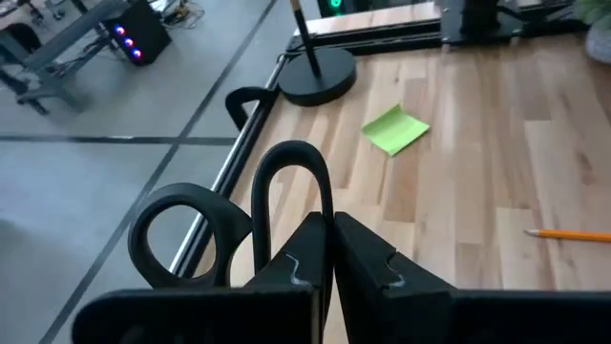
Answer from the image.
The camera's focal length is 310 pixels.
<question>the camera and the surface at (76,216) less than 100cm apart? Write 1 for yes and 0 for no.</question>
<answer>0</answer>
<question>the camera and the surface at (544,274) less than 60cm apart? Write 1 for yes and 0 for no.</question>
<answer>1</answer>
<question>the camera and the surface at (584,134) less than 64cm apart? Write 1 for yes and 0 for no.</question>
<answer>1</answer>
